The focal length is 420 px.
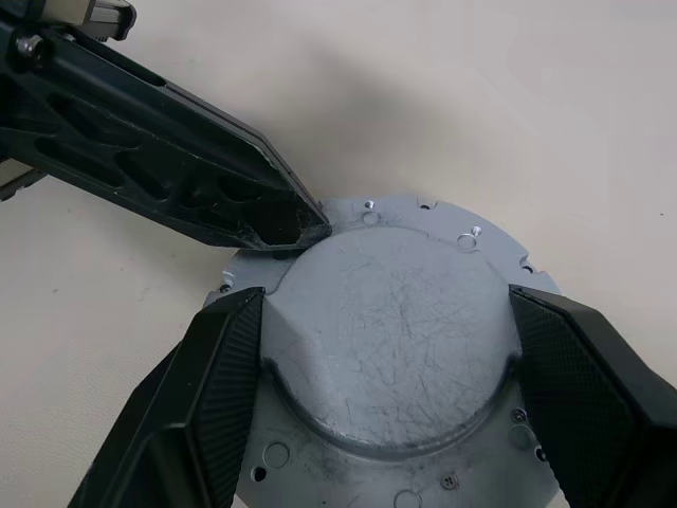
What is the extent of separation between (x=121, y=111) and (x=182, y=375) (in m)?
0.050

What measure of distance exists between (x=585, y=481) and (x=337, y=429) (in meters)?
0.042

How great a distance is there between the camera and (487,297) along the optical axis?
0.309 ft

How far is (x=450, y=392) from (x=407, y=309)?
0.76 inches

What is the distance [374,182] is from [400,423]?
0.334 ft

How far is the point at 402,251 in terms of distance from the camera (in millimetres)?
100

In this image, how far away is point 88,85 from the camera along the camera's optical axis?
2.99 inches

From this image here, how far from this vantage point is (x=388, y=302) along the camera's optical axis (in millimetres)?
94

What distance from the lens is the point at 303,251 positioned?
10.4 centimetres

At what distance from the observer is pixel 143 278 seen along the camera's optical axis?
133 millimetres

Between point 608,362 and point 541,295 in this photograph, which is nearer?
point 608,362

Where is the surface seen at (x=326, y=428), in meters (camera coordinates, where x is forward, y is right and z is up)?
(0.081, -0.002, -0.034)

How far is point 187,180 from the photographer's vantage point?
0.282 ft

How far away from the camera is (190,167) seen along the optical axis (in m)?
0.084

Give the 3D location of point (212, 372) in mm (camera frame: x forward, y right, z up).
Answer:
(64, -19, -18)

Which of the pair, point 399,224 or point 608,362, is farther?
point 399,224

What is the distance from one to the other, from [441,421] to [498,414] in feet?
0.043

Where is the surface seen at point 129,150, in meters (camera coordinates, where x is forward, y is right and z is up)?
(0.082, -0.041, 0.020)

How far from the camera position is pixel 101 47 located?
8.0cm
